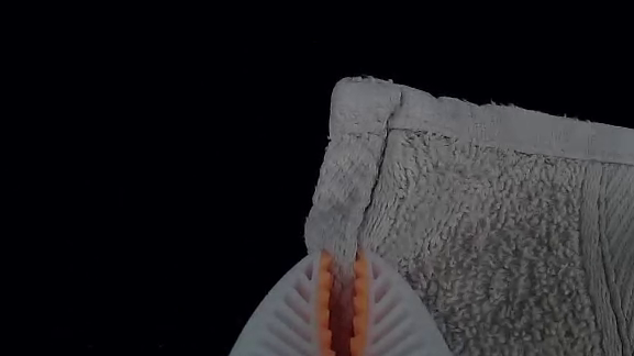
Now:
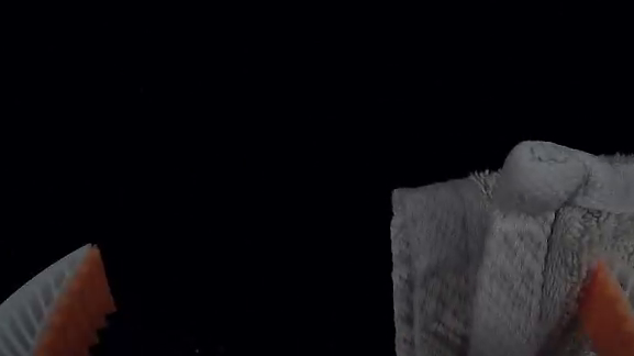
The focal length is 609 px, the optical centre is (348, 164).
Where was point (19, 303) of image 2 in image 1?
on the gripper
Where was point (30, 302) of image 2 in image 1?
on the gripper
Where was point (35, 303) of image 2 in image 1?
on the gripper
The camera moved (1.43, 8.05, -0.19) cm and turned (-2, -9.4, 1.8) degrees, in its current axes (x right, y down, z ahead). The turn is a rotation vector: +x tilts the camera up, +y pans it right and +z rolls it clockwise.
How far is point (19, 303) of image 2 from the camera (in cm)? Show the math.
Same point in image 1: it moves with the camera, so can't triangulate
Depth by eye: about 9.6 cm
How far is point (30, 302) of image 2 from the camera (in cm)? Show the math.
Same point in image 1: it moves with the camera, so can't triangulate
Depth by eye: about 9.7 cm
